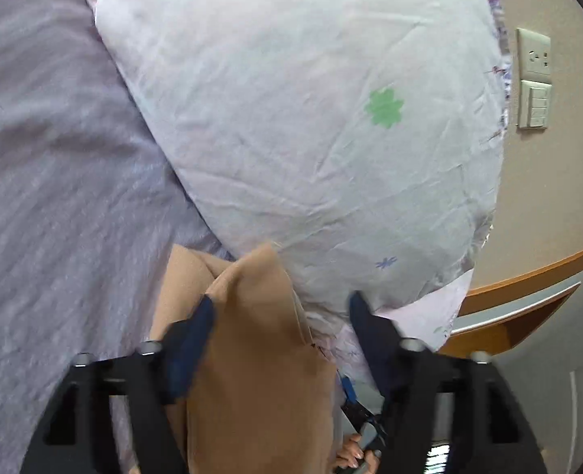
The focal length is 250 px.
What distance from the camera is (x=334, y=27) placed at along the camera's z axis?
95 millimetres

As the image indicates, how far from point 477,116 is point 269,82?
16.3cm

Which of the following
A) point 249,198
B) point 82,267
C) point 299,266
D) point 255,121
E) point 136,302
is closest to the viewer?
point 82,267

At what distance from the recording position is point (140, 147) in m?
0.103

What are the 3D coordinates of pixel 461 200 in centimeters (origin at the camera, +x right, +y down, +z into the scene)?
(15.8, -3.3, 19.2)

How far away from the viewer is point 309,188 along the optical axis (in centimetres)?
15.9

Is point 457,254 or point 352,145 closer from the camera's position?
point 352,145

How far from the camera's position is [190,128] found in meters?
0.125

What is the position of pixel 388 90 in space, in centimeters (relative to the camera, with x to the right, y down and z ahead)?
(5.7, -8.4, 11.9)

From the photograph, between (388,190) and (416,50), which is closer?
(416,50)

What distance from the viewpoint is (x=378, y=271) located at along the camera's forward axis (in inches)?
9.57

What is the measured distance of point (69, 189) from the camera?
6.6cm

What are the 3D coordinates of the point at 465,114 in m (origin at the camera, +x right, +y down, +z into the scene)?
(0.131, -0.090, 0.136)

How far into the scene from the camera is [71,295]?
0.207 feet

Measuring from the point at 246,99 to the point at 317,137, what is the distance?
1.79 inches

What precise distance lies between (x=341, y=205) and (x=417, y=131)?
0.243 feet

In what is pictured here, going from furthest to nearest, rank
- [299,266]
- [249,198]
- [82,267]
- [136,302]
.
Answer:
[299,266] → [249,198] → [136,302] → [82,267]

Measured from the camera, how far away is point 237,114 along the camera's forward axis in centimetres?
12.3

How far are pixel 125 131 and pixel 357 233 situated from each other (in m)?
0.173

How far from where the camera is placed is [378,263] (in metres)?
0.231

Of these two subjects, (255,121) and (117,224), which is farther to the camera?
(255,121)

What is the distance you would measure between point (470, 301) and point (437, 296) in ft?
1.208

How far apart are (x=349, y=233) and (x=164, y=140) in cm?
14.8
